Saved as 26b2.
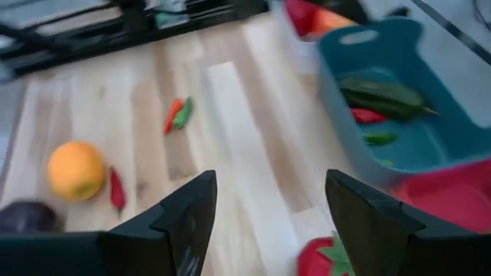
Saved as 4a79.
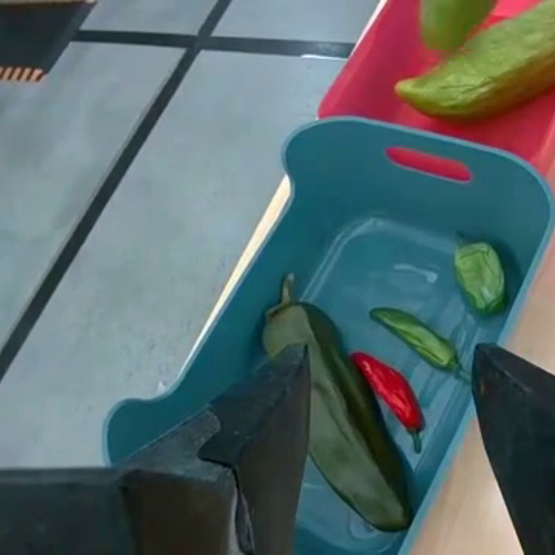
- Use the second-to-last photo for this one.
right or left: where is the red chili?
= left
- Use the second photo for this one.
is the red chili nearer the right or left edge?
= right
